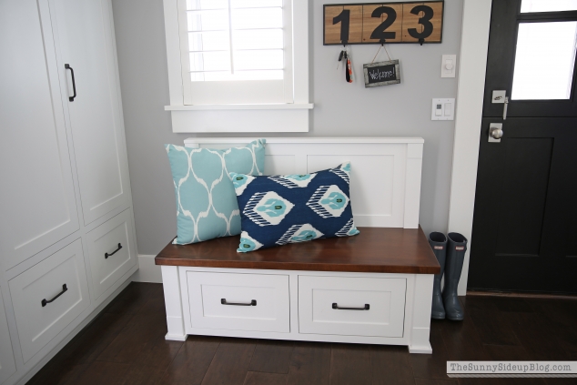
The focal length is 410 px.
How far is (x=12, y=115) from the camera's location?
5.12 feet

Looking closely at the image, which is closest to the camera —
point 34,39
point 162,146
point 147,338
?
point 34,39

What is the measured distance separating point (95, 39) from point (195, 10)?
1.71 feet

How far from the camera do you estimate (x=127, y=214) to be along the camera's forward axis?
239cm

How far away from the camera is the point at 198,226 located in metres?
1.96

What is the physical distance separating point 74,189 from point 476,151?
6.54ft

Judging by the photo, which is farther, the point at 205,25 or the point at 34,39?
the point at 205,25

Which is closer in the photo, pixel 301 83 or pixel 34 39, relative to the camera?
pixel 34 39

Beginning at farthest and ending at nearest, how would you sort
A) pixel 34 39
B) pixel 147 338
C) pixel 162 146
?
pixel 162 146 > pixel 147 338 > pixel 34 39

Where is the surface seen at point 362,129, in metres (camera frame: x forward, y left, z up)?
(2.20, -0.40, 0.34)

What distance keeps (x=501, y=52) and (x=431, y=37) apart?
0.35 metres

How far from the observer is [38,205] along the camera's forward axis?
1.70 m

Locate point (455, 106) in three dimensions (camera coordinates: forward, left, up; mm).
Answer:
(2113, -857, 439)

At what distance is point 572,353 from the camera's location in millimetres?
1813

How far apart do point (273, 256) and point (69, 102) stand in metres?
1.16

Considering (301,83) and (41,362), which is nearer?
(41,362)

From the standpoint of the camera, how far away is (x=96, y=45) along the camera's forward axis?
207cm

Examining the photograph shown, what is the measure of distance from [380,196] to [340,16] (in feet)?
3.07

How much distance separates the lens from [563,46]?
6.69 feet

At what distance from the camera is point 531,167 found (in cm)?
218

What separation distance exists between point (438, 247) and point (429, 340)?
48 cm

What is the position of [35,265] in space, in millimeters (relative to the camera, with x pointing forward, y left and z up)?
(1684, 1032, -298)

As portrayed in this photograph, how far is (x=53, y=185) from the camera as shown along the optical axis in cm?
177
